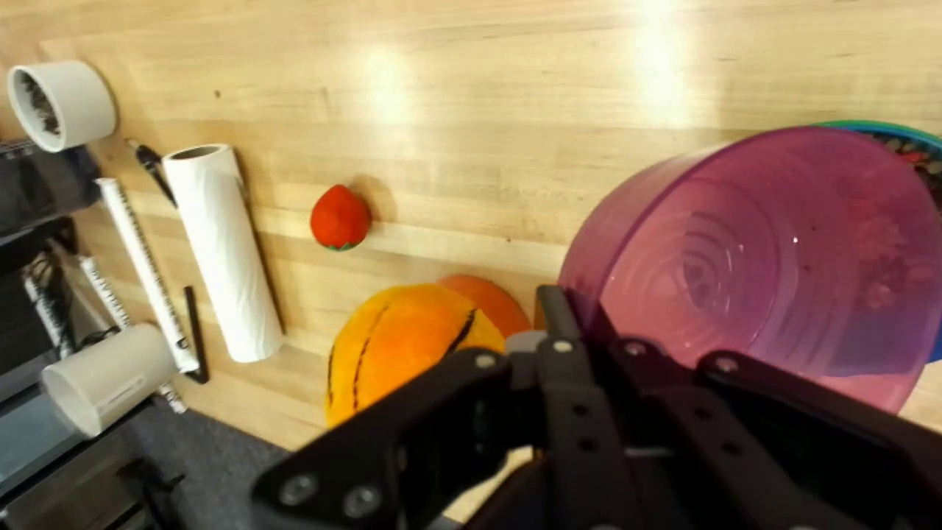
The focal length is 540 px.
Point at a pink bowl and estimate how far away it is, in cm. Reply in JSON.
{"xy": [699, 259], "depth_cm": 20.7}
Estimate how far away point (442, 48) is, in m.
0.34
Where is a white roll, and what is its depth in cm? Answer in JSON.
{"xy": [221, 249], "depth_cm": 48.4}
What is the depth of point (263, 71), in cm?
41.8
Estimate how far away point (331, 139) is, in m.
0.41
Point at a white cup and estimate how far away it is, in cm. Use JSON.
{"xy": [62, 106], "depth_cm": 50.2}
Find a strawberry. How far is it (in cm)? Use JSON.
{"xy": [341, 216], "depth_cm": 40.4}
